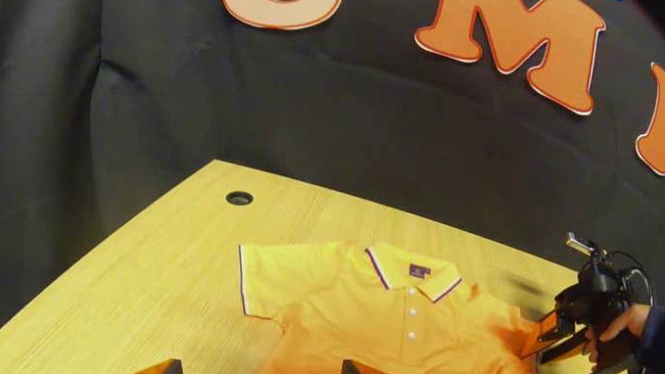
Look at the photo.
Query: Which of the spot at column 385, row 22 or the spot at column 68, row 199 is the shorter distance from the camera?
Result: The spot at column 385, row 22.
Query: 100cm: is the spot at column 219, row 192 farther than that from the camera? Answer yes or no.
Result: No.
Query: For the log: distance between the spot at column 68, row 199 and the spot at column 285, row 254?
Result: 47.7cm.
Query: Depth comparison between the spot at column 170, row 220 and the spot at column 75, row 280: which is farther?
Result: The spot at column 170, row 220.
